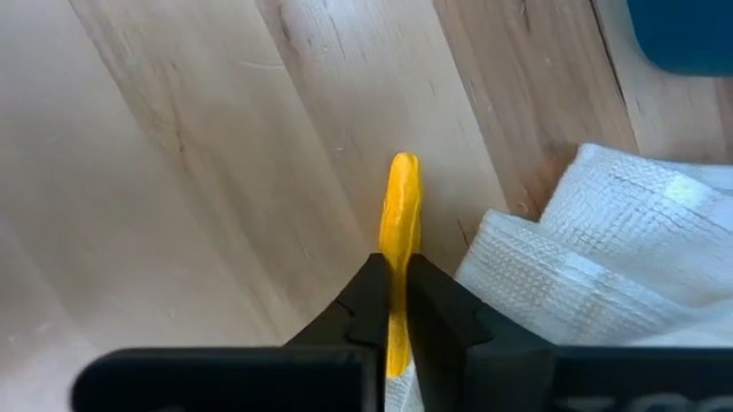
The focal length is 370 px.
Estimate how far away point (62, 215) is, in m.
0.11
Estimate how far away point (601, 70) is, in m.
0.11
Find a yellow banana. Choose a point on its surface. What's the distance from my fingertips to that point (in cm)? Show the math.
Where the fingertips would meet: pixel (403, 274), depth ≈ 11.0 cm
Yellow banana: pixel (403, 198), depth ≈ 10.5 cm
Ahead = object depth − fingertip depth = 10.5 − 11.0 = -0.5 cm
Right of the fingertips ≈ 0.0 cm
Down from the fingertips ≈ -2.2 cm
Total distance = √(ahead² + right² + down²) = √((-0.5)² + 0.0² + (-2.2)²) = 2.3 cm
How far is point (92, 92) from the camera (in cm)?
10.0
